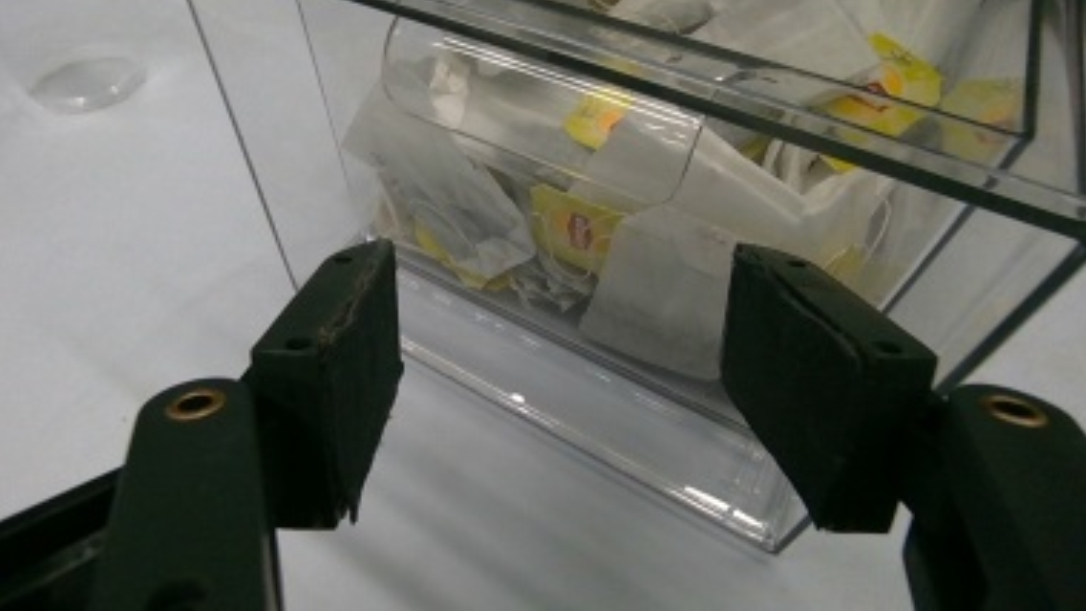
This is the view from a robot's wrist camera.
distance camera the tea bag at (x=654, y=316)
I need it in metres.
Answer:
Roughly 0.157 metres.
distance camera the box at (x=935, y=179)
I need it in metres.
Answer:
Roughly 0.073 metres.
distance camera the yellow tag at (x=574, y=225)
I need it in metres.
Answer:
Roughly 0.146 metres.
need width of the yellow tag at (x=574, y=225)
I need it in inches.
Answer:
My estimate is 0.8 inches.
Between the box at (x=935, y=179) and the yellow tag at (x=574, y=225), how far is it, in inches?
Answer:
roughly 3.2 inches
